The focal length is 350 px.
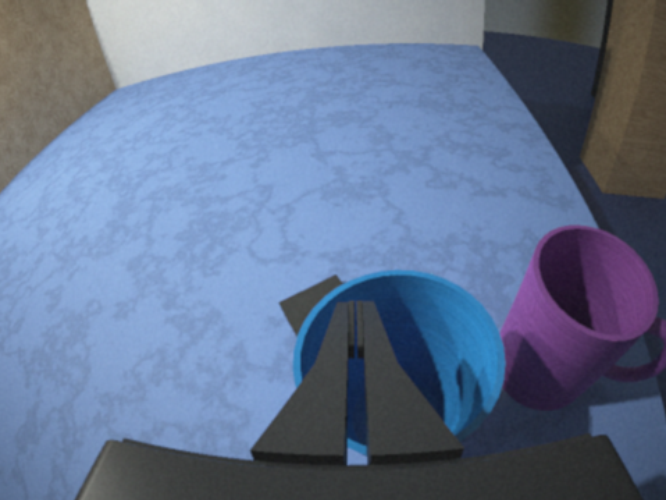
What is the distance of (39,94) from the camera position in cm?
66.0

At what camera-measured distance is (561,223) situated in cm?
29.1

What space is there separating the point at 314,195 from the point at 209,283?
140 millimetres

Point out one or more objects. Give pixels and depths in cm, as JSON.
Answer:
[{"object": "mug", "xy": [593, 298], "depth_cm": 18.4}, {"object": "cup", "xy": [421, 341], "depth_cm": 18.3}]

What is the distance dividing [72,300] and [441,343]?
0.361 m

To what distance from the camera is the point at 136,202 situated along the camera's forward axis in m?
0.412

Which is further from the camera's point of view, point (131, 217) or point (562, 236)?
point (131, 217)

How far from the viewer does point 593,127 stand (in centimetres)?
127.9

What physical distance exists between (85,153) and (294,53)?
21.72 inches

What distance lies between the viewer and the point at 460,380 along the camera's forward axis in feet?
0.532

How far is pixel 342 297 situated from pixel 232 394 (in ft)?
0.412

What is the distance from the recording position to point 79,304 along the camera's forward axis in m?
0.301

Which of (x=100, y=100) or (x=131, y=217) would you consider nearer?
(x=131, y=217)

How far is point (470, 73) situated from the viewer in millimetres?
587

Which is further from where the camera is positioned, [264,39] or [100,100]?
[100,100]

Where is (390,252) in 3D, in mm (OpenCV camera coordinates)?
(48, 2, 295)

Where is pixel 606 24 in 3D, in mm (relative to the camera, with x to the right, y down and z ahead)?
(1864, -1572, 1563)

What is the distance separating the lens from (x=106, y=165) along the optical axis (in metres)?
0.520
